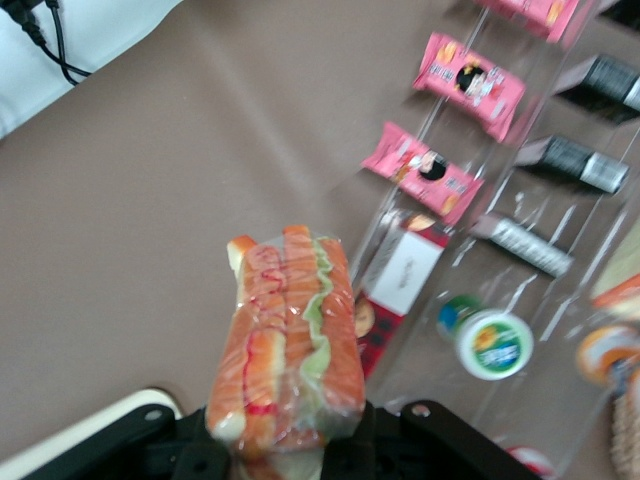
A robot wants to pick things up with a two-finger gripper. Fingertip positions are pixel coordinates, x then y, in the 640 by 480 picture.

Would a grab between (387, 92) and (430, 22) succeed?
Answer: No

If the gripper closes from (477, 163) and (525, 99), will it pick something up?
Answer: No

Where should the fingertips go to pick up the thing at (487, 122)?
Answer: [[443, 125], [491, 58]]

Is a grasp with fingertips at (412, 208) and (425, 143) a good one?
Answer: Yes

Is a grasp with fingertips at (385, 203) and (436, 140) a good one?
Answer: Yes

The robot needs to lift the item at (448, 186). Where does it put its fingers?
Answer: [[400, 202], [435, 149]]

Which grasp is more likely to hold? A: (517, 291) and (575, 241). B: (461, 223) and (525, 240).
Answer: A

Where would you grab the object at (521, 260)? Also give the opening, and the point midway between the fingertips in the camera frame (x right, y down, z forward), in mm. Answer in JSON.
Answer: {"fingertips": [[499, 268], [531, 221]], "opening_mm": 53, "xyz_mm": [179, 4, 359]}

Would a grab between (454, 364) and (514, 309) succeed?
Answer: Yes

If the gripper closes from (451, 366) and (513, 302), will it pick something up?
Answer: Yes

